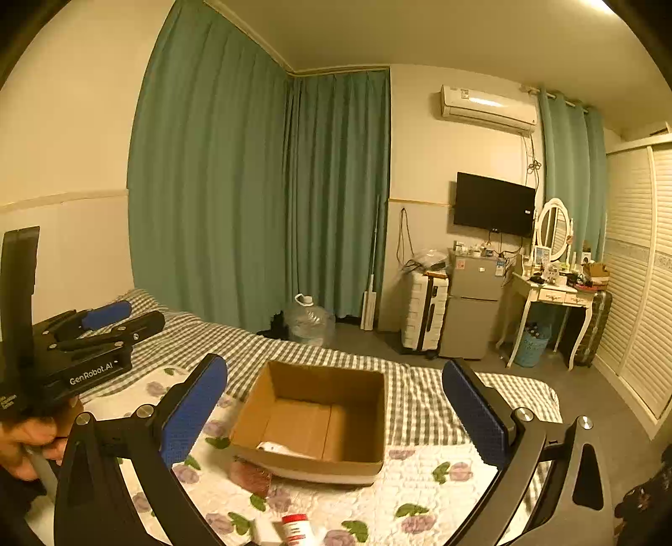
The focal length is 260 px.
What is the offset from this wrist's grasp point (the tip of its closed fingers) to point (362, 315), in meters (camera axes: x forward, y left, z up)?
(2.264, -0.247, -0.278)

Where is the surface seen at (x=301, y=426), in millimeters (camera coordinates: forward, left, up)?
(441, 66, -279)

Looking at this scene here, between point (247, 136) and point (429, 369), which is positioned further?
point (247, 136)

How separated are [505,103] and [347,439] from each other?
244.3 centimetres

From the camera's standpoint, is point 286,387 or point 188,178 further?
point 188,178

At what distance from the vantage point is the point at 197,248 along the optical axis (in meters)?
1.33

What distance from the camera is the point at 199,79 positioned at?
967mm

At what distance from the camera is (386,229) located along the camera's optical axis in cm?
215.5

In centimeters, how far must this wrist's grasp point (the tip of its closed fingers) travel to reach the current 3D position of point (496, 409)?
8.2

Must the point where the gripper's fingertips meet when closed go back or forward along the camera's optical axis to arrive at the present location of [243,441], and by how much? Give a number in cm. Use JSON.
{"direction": "forward", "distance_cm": 20.8}

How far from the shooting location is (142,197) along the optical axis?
883 mm

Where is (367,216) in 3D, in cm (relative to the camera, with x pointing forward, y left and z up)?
(220.1, -27.6, 56.4)

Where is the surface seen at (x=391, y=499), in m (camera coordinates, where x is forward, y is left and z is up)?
(0.296, -0.087, -0.344)

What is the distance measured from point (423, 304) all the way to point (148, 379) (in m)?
1.69

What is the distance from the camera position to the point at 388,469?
0.35 m

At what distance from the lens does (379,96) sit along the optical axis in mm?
1883

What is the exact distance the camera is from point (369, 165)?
2073 millimetres

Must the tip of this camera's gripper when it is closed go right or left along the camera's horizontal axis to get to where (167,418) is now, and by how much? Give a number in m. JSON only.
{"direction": "left", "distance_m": 0.053}

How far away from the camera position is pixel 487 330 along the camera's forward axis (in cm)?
172.1

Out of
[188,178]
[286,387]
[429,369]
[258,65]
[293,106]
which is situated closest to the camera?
[286,387]

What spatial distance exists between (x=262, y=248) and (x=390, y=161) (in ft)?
4.27

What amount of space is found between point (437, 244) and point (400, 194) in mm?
521

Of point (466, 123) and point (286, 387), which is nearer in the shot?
point (286, 387)

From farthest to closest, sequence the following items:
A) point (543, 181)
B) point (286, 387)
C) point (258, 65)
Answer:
point (543, 181) > point (258, 65) > point (286, 387)

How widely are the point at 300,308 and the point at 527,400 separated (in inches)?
59.80

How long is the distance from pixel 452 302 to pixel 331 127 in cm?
181.0

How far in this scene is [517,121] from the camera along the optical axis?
143.8 cm
